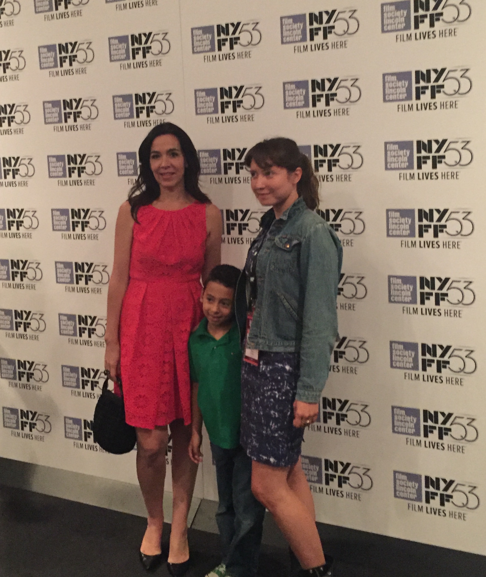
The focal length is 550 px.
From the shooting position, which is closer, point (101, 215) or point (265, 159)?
point (265, 159)

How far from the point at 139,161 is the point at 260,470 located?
1.28 meters

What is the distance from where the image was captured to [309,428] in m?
2.26

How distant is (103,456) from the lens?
8.84 feet

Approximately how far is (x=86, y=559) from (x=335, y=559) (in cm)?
97

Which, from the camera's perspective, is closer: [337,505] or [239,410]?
[239,410]

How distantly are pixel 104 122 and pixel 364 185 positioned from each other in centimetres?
117

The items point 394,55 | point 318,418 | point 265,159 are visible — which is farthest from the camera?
point 318,418

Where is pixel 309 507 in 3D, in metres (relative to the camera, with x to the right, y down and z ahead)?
(0.22, 0.73, 1.83)

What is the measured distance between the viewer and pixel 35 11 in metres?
2.46

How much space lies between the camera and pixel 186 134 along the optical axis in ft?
6.75

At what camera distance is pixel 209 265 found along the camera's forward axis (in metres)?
2.07

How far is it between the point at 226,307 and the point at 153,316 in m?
0.31

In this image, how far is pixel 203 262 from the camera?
2061 mm

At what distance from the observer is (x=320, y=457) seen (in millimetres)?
2268

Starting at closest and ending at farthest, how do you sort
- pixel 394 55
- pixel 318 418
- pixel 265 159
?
pixel 265 159, pixel 394 55, pixel 318 418

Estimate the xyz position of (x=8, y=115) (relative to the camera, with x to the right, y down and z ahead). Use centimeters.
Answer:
(-110, -82, 260)

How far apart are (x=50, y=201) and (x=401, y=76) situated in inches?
64.3

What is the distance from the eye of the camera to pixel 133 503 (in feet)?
8.34

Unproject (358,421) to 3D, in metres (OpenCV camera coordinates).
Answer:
(0.45, 0.53, 2.17)

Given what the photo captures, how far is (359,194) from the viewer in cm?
203

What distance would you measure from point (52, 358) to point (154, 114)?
129cm

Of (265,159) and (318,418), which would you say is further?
(318,418)
